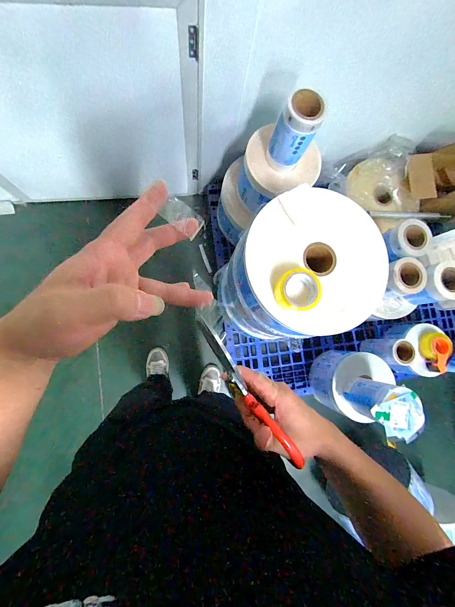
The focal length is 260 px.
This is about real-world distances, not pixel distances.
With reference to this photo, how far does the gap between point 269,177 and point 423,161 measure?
81.1 cm

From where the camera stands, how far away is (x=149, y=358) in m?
1.247

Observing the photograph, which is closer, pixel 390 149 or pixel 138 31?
pixel 138 31

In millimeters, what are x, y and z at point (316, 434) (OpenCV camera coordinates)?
(102, 149, 298)

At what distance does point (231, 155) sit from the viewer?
3.591ft

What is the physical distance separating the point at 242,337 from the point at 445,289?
80.5cm

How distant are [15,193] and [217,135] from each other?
3.218ft

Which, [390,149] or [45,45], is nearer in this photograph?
[45,45]

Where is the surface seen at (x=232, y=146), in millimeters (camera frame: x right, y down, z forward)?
(22, -647, 1077)

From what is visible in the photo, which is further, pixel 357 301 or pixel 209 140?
pixel 209 140

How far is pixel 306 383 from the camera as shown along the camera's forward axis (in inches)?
49.17

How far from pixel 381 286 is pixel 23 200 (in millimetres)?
1562

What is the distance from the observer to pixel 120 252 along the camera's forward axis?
0.640 feet

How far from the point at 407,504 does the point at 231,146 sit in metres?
1.192

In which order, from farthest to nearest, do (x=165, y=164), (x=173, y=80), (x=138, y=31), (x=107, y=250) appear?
(x=165, y=164)
(x=173, y=80)
(x=138, y=31)
(x=107, y=250)

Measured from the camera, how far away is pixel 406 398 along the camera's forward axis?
0.812 m

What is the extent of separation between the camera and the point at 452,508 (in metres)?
1.056

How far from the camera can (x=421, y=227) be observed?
922 millimetres

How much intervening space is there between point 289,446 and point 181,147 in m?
1.167

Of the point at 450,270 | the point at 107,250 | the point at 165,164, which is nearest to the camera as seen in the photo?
the point at 107,250

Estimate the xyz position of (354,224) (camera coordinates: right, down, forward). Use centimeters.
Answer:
(35.2, -21.8, 72.2)

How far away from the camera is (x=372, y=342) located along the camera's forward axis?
4.434 feet

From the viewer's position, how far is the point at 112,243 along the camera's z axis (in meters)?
0.188
